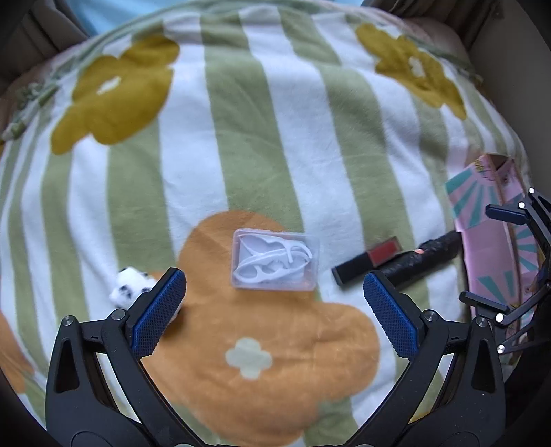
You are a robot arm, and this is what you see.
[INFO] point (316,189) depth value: 22.4cm
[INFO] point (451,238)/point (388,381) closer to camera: Point (388,381)
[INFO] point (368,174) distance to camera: 23.5cm
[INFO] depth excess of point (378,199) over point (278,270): 3.1cm
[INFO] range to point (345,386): 16.7cm
